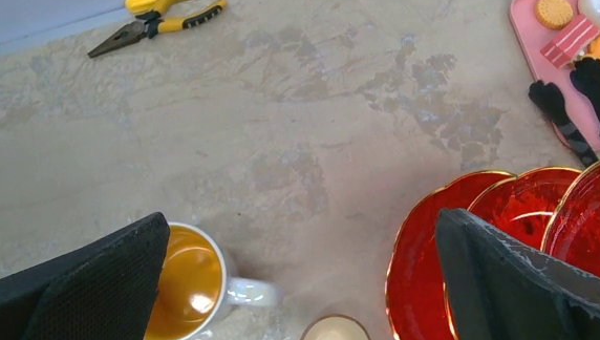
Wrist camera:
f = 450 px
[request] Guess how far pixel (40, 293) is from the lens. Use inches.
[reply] Its depth is about 3.4 inches.
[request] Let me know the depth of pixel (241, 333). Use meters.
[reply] About 0.444 meters.
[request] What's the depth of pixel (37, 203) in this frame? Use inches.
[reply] Maybe 18.5 inches.
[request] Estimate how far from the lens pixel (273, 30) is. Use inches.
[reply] Roughly 20.9 inches.
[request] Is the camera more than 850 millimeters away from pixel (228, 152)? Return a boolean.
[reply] false
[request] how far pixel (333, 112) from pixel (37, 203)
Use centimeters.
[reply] Approximately 31.7 centimeters.
